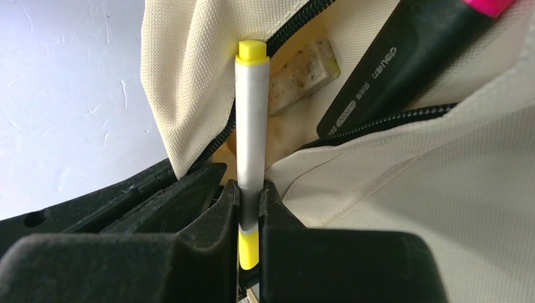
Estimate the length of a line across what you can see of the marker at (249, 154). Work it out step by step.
Physical span ~ 1.2 cm
Edge pixels: (236, 154), (264, 154)
Apparent span = 264 - 236 = 28 px
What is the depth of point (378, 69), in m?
0.10
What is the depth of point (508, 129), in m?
0.09
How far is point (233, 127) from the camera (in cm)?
12.0
